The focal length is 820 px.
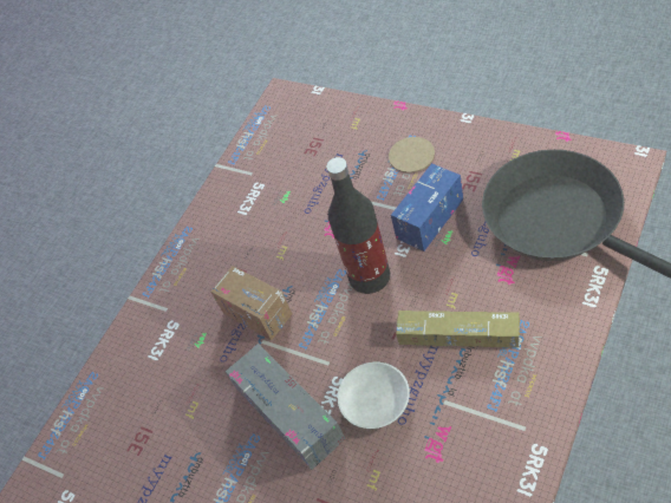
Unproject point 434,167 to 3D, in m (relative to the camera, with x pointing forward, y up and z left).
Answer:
(1.491, 0.153, -0.179)

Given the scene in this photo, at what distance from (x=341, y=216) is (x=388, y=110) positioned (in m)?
0.48

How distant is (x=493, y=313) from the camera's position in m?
1.33

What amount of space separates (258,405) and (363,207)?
1.158ft

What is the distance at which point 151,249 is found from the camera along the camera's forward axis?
268.7 centimetres

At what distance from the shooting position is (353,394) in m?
1.33

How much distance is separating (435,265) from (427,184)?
145mm

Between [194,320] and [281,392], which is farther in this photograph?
[194,320]

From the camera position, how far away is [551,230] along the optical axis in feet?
4.73

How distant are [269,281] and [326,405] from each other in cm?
27.9

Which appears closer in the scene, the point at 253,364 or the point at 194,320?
the point at 253,364

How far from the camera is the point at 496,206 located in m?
1.49

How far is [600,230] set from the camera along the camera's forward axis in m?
1.42

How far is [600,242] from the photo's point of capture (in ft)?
4.46

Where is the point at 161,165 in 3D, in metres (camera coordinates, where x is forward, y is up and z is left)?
(2.904, 0.302, 0.614)

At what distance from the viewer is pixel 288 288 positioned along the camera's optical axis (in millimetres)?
1488

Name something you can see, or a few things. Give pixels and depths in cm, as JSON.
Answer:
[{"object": "bottle", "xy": [356, 233], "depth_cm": 130.4}, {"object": "pan", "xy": [564, 210], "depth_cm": 146.2}, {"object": "coaster", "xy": [411, 155], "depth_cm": 160.9}, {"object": "box", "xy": [427, 207], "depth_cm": 144.1}]
